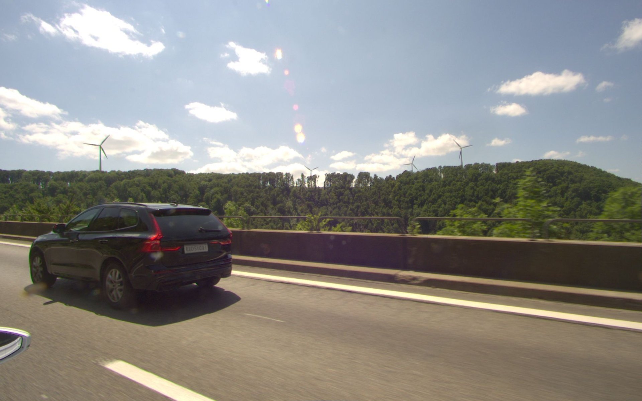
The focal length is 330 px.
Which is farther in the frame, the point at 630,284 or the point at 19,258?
the point at 19,258

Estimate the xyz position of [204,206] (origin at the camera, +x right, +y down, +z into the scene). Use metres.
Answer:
(-2.05, -0.01, 5.76)

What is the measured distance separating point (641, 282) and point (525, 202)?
5756 mm

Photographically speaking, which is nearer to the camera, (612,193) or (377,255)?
(377,255)

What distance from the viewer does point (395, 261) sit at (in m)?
7.31

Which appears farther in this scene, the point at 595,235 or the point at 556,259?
the point at 595,235

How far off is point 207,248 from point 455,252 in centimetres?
479

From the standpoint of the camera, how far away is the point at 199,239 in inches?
193

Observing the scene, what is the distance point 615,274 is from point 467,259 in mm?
2233

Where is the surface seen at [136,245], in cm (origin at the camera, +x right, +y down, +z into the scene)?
(-273, 54, 484)

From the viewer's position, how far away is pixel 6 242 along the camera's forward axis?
15479 mm

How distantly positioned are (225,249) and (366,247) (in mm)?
3501

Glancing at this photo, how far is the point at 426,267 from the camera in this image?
22.8 feet

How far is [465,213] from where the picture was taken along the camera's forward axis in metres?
16.5

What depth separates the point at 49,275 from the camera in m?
6.27

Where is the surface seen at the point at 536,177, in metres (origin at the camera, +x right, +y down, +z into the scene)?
(6.94, -0.91, 10.59)

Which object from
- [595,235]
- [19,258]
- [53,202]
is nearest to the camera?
[19,258]

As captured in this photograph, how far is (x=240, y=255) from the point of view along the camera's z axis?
18.4ft

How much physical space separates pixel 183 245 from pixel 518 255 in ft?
19.2

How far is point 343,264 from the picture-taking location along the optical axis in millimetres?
7938

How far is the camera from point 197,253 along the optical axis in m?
4.96

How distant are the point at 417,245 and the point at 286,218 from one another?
3.73m

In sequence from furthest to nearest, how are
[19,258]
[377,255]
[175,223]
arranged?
1. [19,258]
2. [377,255]
3. [175,223]
